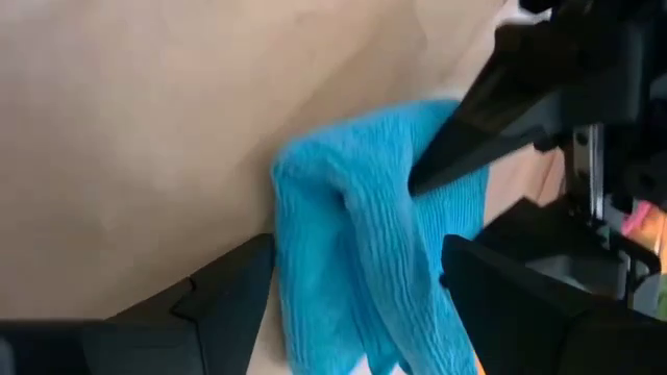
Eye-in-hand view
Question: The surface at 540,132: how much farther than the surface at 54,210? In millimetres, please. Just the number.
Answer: 56

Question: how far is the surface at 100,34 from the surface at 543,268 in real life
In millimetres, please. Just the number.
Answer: 180

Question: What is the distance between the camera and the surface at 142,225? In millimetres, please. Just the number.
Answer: 78

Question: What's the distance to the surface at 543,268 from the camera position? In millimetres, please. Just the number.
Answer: 153

